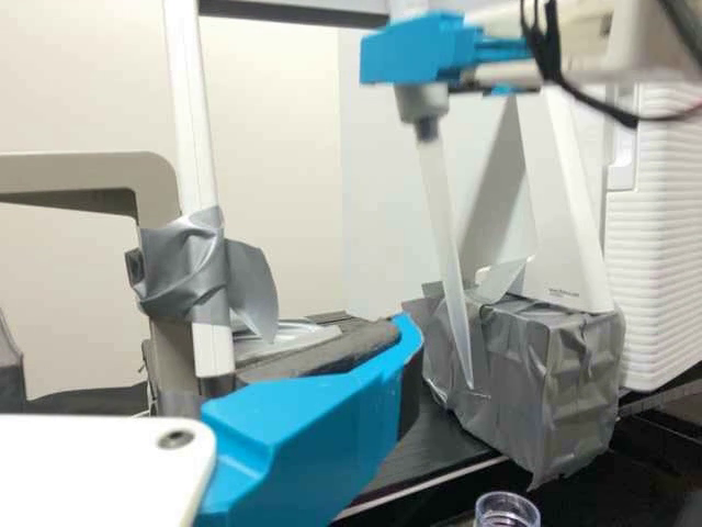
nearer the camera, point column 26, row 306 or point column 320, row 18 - point column 320, row 18
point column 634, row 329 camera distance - 15.1 inches
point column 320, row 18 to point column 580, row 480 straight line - 24.6 inches
